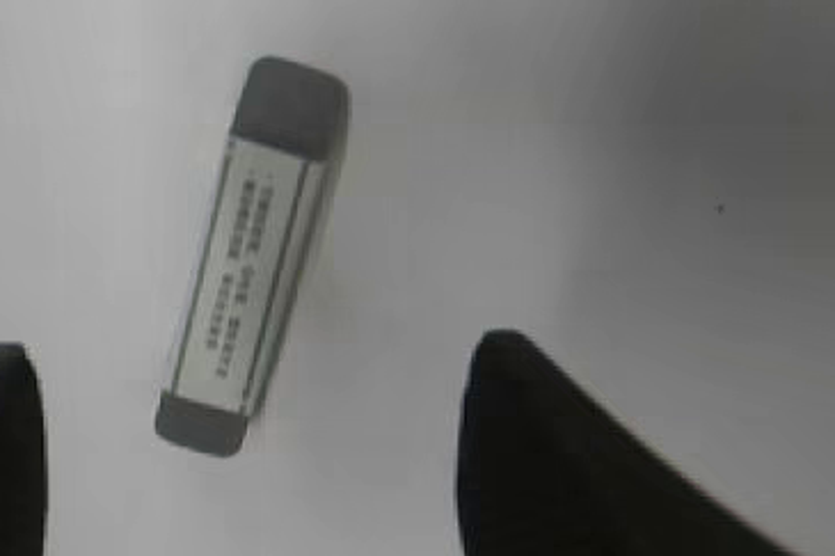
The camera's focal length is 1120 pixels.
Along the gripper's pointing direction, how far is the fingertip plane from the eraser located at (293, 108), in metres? 0.060 metres
